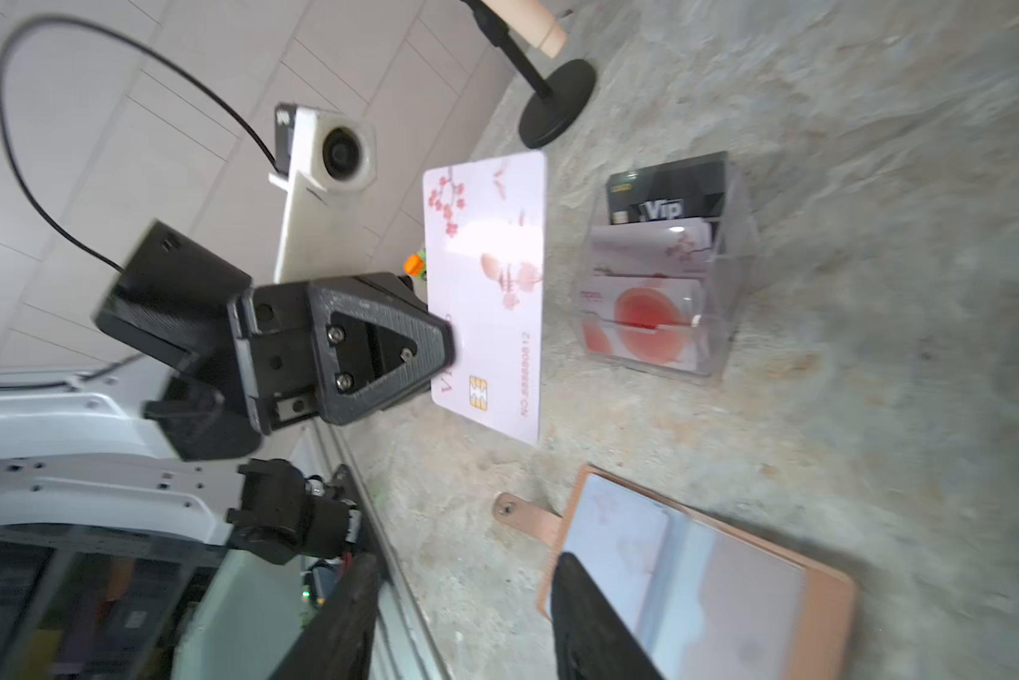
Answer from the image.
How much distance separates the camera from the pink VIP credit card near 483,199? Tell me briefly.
Maybe 14.1cm.
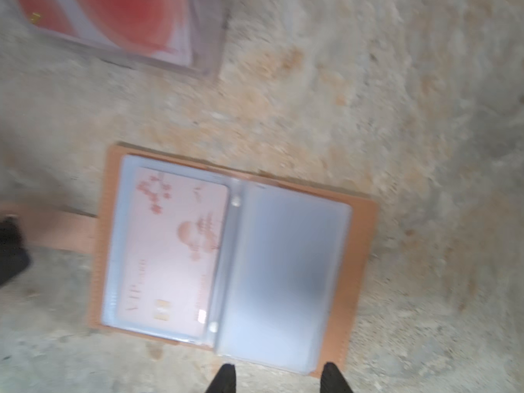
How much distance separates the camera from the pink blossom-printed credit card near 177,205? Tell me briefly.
Maybe 15.6cm.
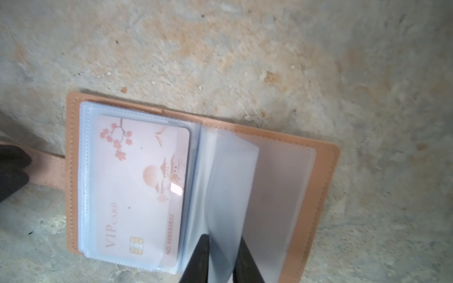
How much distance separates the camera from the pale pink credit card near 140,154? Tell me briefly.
Maybe 9.6cm.
